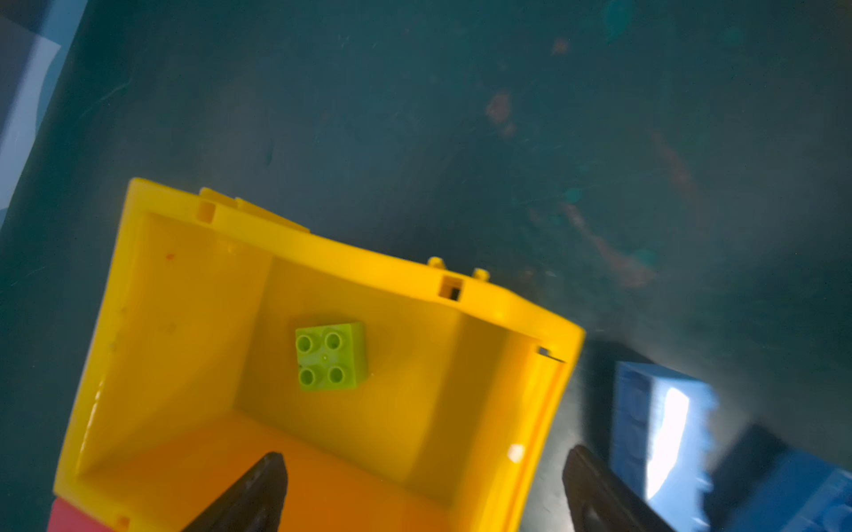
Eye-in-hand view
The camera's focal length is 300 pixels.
Best lateral move for the gripper to clear the lime green lego @ (329, 346): right.
Along the image's vertical axis, the lime green lego @ (329, 346) is displaced from the yellow bin @ (415, 451) in this direction: up.
